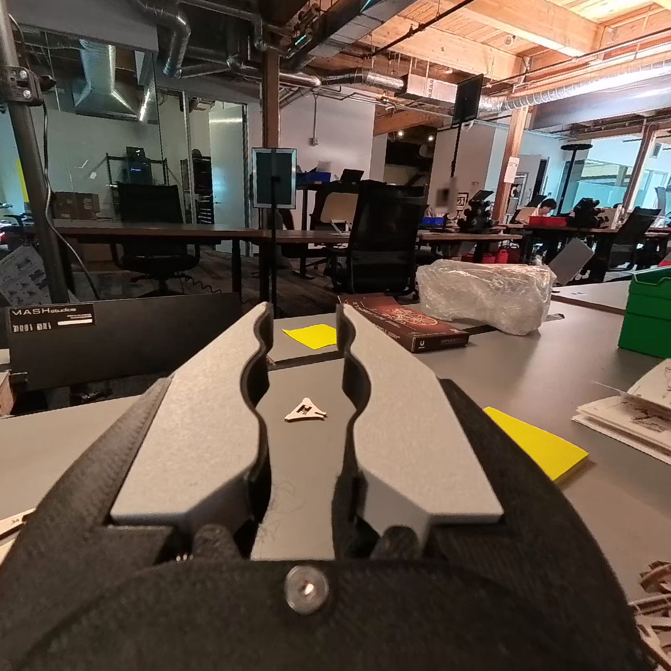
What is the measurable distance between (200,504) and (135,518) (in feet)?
0.036

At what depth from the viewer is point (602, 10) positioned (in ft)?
16.832

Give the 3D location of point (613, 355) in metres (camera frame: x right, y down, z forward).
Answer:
(0.362, 0.027, 0.502)

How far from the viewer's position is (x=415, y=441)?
78 mm

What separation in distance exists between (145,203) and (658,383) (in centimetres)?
318.8

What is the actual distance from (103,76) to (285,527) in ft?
22.019

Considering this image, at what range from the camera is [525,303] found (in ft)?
1.691

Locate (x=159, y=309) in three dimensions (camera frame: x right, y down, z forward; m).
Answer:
(-0.218, -0.032, 0.426)

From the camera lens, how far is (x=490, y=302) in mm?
543

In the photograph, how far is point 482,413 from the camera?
0.286 ft

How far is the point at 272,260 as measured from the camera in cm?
214.4

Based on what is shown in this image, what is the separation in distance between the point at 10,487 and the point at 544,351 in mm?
566

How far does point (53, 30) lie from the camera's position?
3.410 meters

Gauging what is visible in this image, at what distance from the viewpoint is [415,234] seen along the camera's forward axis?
91.36 inches

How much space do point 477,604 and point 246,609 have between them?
0.031 meters

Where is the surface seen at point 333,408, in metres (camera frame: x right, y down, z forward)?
(-0.003, 0.065, 0.319)

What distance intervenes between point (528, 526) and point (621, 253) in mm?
5209

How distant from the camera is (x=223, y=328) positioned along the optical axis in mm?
459
